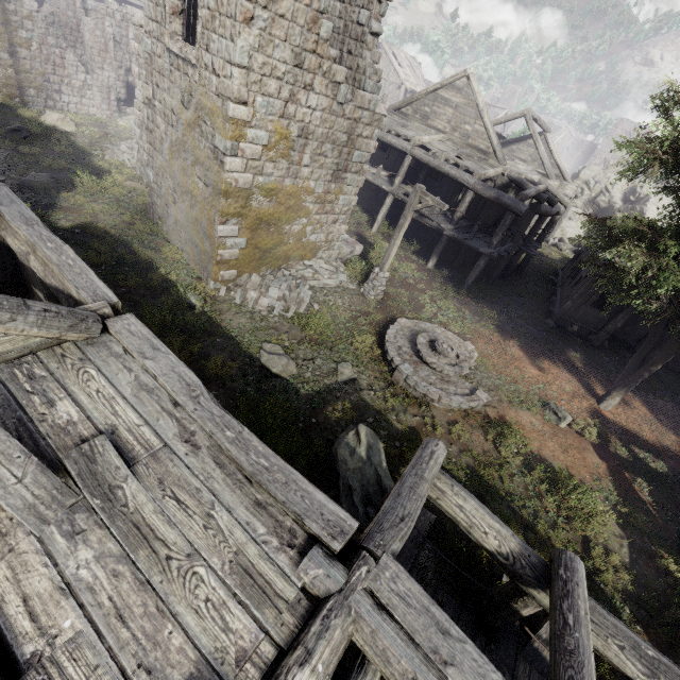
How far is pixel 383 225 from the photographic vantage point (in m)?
21.2

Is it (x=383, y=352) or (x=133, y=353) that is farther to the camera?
(x=383, y=352)

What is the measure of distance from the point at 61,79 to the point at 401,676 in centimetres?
3229

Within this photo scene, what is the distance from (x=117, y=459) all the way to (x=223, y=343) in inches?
276

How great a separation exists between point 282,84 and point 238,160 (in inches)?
91.4

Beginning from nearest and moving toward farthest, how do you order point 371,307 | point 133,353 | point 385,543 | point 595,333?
point 385,543 < point 133,353 < point 371,307 < point 595,333

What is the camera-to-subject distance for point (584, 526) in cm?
873

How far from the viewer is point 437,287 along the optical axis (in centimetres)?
1759

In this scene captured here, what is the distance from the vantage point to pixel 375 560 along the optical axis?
3.50 metres

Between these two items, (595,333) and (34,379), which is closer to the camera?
(34,379)

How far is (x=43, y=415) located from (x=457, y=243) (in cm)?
2038

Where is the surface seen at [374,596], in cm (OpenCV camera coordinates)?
(33, 242, 321)

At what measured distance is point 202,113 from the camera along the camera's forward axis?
989 centimetres

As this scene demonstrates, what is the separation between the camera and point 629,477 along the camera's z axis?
10688 millimetres

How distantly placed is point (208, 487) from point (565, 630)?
4.26 m

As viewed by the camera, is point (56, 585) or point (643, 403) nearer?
point (56, 585)

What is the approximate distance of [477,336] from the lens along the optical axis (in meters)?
14.9

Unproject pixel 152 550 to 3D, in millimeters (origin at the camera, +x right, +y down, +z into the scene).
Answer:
(-1671, 1879, 3029)

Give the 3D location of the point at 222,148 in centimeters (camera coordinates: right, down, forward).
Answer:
(-329, -538, 954)

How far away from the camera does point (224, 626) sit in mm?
2830

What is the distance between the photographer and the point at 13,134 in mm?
17250

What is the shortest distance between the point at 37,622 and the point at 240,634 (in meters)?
1.51

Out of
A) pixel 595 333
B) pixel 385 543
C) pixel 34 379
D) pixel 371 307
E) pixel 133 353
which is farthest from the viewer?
pixel 595 333
